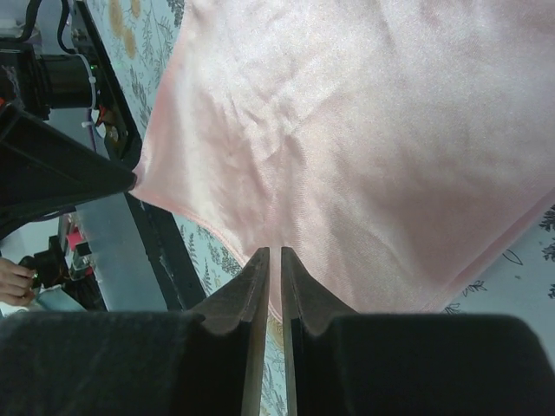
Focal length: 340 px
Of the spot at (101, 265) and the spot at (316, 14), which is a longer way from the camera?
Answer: The spot at (101, 265).
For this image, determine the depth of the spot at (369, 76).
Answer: 156 millimetres.
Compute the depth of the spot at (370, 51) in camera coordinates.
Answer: 153 millimetres.
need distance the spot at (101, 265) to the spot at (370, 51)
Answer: 730 millimetres.
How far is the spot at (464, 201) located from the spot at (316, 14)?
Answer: 114 millimetres.
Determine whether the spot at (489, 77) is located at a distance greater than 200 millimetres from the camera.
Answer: No.
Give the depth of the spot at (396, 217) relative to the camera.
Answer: 163 millimetres.
